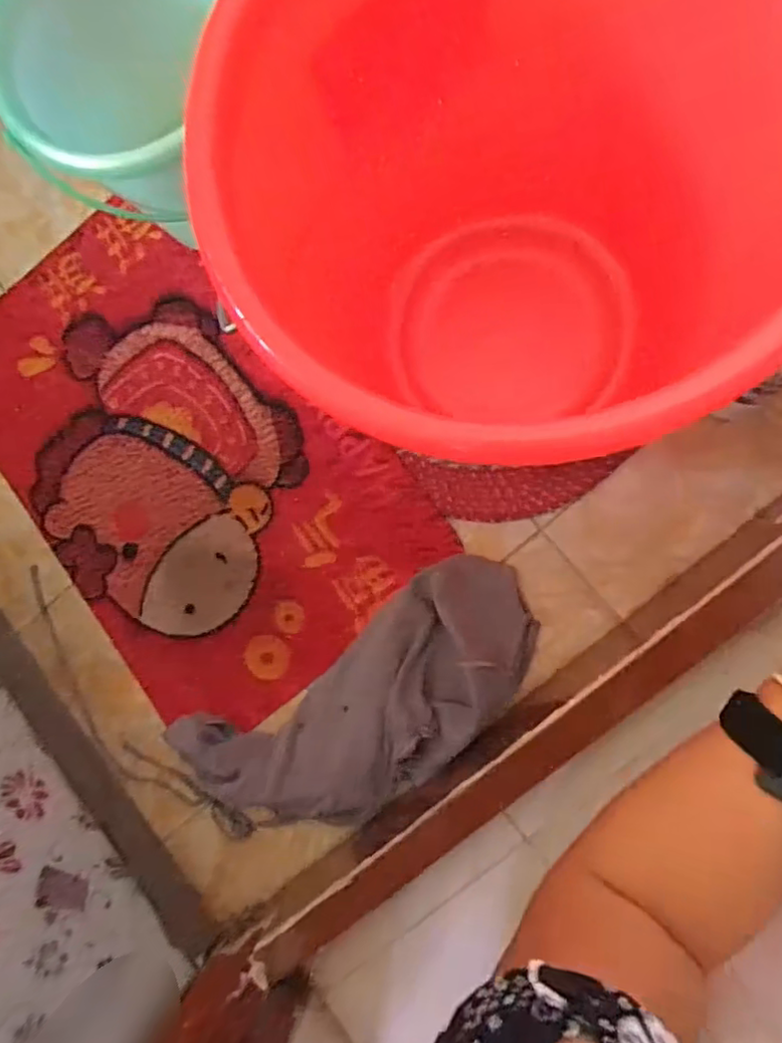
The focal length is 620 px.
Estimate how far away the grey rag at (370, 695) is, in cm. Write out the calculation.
Endpoints: (213, 799), (529, 606)
Actual size ≈ 37.3 cm
Apparent size = sqrt((529 - 213)^2 + (799 - 606)^2) = 370 px
Depth = focal length * actual size / apparent size = 620 * 37.3 / 370 = 62.5 cm
